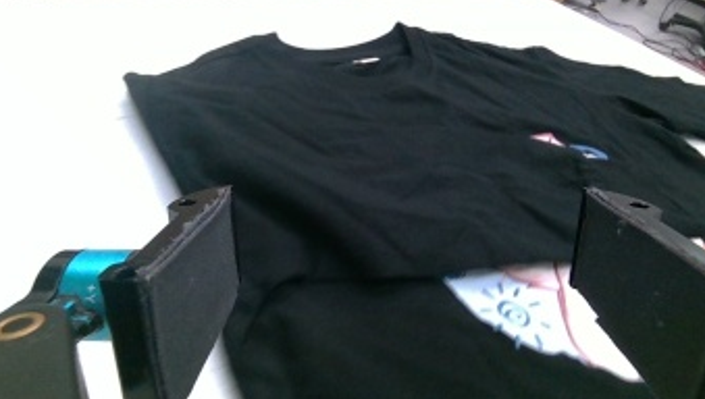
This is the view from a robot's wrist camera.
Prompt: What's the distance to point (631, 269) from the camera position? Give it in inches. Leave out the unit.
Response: 3.1

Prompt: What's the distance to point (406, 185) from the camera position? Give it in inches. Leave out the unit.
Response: 9.4

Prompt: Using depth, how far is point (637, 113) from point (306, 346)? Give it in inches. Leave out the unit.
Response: 13.7

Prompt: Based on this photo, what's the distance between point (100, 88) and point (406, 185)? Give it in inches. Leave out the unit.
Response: 7.3

